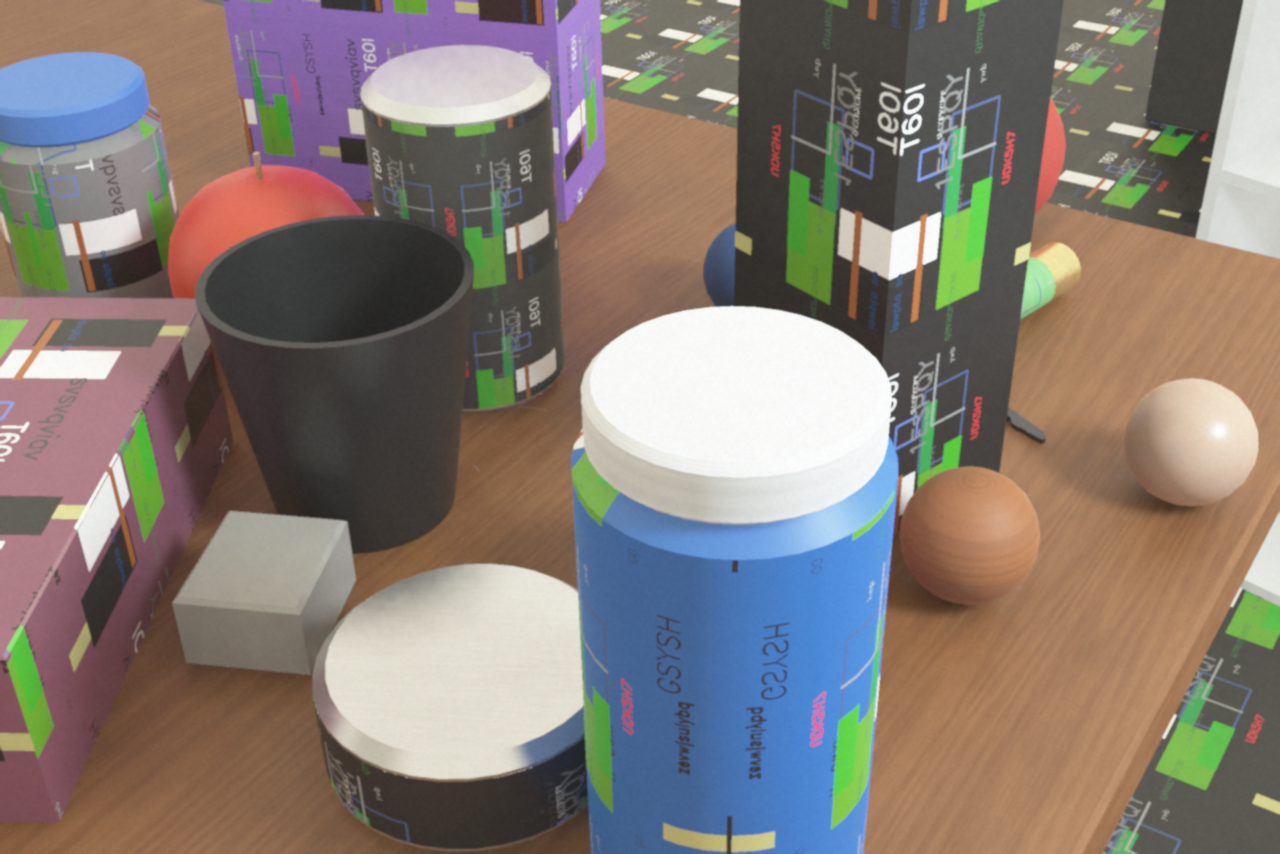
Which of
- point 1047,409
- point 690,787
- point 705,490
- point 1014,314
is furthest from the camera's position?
point 1047,409

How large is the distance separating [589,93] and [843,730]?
44.6 centimetres

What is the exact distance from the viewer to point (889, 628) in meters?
0.489

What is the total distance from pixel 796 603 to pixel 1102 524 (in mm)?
245

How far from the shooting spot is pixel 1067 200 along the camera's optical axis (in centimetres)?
269.9

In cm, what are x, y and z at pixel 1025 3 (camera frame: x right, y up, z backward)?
(10.9, 12.0, -44.8)

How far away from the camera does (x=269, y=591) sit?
467mm

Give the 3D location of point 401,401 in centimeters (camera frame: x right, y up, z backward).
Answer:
(-7.4, 0.8, -48.7)

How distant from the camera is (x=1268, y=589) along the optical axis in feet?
5.982

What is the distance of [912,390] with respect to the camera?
49.7cm

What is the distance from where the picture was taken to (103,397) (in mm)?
493

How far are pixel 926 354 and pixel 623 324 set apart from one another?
0.595ft

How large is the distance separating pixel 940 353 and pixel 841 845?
0.592ft

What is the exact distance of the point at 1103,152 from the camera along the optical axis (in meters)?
2.858

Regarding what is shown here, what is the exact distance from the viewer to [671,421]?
1.035 ft

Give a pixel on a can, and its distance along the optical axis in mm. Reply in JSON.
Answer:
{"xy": [457, 708], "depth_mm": 413}

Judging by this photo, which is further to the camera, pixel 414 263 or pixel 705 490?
pixel 414 263

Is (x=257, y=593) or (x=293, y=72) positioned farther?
(x=293, y=72)

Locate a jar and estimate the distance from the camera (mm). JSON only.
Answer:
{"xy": [84, 179], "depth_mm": 600}
